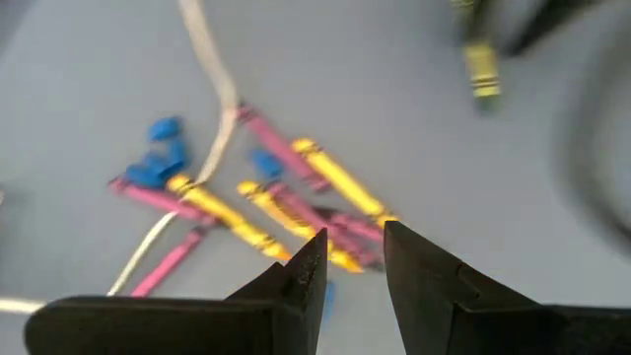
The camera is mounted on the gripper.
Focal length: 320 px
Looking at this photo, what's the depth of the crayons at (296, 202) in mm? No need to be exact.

203 millimeters

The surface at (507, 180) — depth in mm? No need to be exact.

209 millimeters

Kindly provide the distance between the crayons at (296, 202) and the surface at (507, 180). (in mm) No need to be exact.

139 millimeters

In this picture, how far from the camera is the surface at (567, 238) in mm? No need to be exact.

203 millimeters

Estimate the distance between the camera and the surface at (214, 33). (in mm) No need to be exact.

228 millimeters

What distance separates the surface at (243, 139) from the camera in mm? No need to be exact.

216 millimeters

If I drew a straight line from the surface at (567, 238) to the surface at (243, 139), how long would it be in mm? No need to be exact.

221 millimeters

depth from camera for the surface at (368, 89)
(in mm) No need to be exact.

220 millimeters

